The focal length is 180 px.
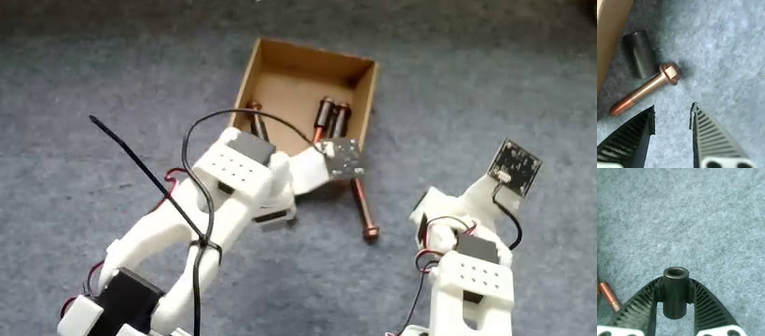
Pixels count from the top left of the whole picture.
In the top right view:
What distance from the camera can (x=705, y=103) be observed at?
0.16m

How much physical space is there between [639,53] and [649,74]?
1.8 cm

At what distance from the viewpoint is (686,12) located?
5.28 inches

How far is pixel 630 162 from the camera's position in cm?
7.9

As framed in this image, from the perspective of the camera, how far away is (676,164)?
18.1 centimetres

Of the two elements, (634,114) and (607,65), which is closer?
(607,65)

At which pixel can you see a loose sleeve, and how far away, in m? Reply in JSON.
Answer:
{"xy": [639, 53], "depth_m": 0.139}

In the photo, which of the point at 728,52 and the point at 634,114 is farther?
the point at 634,114

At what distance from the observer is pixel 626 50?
0.14m

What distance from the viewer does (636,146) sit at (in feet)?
0.30

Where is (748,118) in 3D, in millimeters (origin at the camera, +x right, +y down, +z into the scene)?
(58, 30, 160)

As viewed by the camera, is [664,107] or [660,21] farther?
[664,107]

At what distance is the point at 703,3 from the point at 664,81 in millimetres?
64

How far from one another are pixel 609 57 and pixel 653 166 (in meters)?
0.12

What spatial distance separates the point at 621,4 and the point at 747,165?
0.368 ft

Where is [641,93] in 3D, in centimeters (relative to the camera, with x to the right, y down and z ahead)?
(-3.3, 0.8, 15.0)

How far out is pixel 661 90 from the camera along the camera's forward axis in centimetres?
15.5

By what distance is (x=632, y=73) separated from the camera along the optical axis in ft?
0.50
